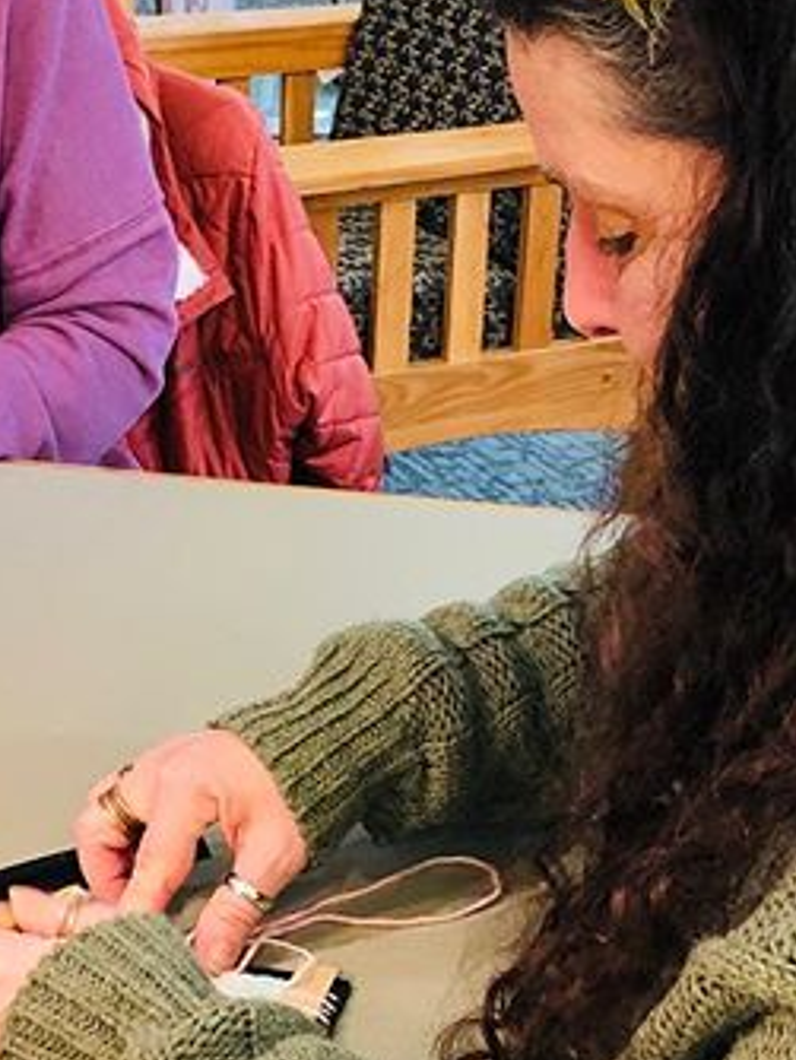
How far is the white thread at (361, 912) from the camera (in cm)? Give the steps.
Opposite edges: (218, 985), (506, 881)
Actual size ~ 14.8 cm
Size in the image = sqrt((506 - 218)**2 + (985 - 881)**2) = 306 px
Focal length ~ 2270 px
Distance = focal length * actual size / size in the image = 2270 * 14.8 / 306 = 109.8 cm
